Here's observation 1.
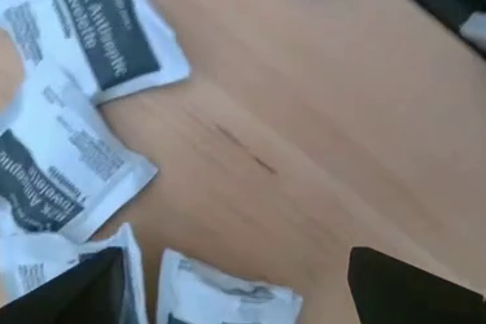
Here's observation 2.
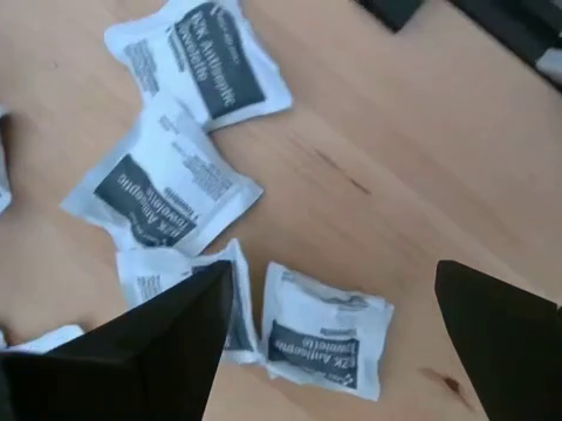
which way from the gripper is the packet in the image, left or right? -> left
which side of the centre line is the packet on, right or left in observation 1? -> left
